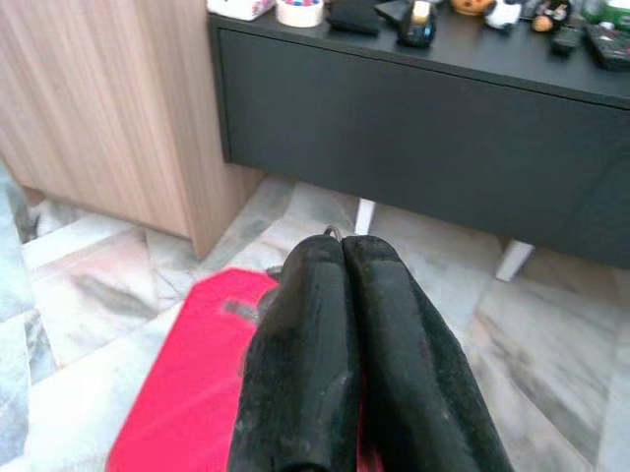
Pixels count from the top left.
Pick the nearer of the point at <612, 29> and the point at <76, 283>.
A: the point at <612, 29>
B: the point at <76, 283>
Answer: A
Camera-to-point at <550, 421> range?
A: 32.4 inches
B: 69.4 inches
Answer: A
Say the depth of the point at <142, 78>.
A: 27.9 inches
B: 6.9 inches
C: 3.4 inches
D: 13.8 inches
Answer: A
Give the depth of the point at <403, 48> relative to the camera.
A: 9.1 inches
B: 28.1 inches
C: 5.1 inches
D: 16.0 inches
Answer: B
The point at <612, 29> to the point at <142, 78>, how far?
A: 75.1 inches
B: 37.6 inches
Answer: B
